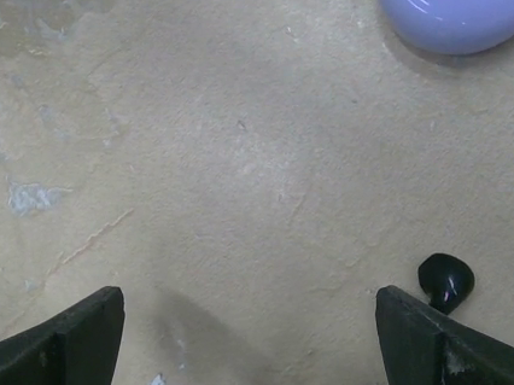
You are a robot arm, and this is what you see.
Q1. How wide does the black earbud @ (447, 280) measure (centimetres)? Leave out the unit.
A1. 1.6

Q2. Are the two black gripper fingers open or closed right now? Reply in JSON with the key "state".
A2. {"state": "open"}

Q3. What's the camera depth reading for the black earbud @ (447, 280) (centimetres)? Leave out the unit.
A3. 14.0

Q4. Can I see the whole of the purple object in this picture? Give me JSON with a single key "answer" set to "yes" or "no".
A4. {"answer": "no"}

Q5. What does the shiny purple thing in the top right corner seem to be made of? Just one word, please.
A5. Plastic

